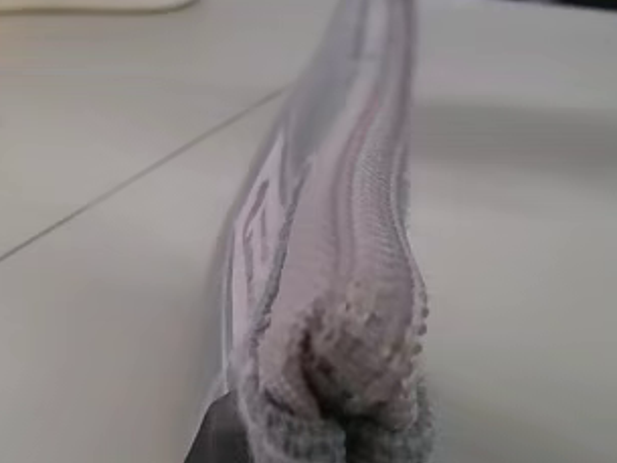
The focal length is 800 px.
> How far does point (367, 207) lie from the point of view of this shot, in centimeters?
7.6cm
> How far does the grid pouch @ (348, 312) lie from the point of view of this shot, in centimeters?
5.8cm
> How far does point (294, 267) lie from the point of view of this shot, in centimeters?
6.6cm
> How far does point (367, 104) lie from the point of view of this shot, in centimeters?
10.5cm
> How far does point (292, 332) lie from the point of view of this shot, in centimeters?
5.8cm
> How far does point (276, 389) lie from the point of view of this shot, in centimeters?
5.8cm
